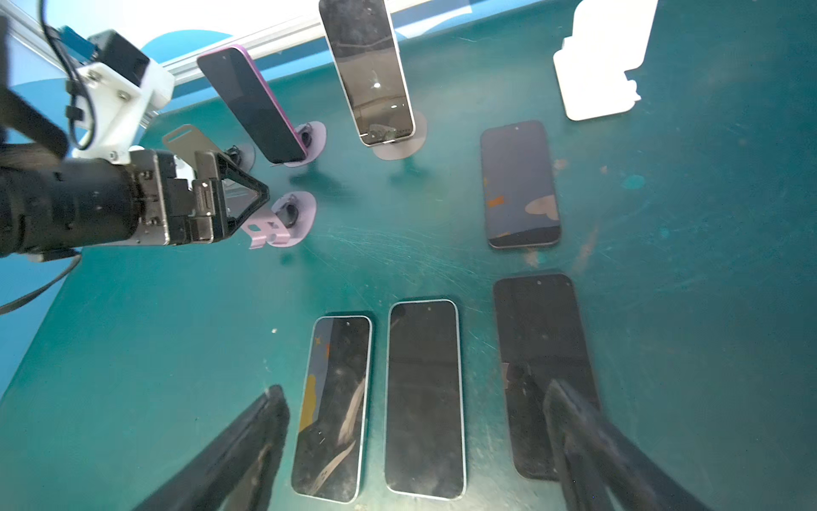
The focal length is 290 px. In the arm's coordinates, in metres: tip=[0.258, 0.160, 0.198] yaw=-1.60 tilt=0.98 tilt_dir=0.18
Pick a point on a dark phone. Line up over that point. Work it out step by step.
Dark phone: pixel (543, 346)
Spot straight below the gripper: (474, 396)
Error right in the image ≈ 0.063 m
Error up in the image ≈ 0.034 m
Image right, in the arm's axes = (cos(yaw), sin(yaw)) = (cos(-1.60), sin(-1.60)) = (-0.029, -1.000)
Image up, in the arm's axes = (-sin(yaw), cos(yaw)) = (1.000, -0.029)
Move = error right × image right + error up × image up = 0.063 × (-0.029, -1.000) + 0.034 × (1.000, -0.029) = (0.032, -0.064) m
New position = tip + move = (0.258, 0.160) + (0.032, -0.064) = (0.290, 0.096) m
Length of the move = √(0.032² + (-0.064)²) = 0.072 m
Lined up before the move (within 0.02 m)? 0.072 ≥ 0.02, so no
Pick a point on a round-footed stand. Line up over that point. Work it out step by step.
Round-footed stand: pixel (392, 151)
Spot straight below the gripper: (474, 396)
Error right in the image ≈ -0.078 m
Error up in the image ≈ 0.281 m
Image right, in the arm's axes = (cos(yaw), sin(yaw)) = (cos(-1.60), sin(-1.60)) = (-0.029, -1.000)
Image up, in the arm's axes = (-sin(yaw), cos(yaw)) = (1.000, -0.029)
Move = error right × image right + error up × image up = -0.078 × (-0.029, -1.000) + 0.281 × (1.000, -0.029) = (0.283, 0.070) m
New position = tip + move = (0.258, 0.160) + (0.283, 0.070) = (0.541, 0.230) m
Length of the move = √(0.283² + 0.070²) = 0.292 m
Lined up before the move (within 0.02 m)? 0.292 ≥ 0.02, so no
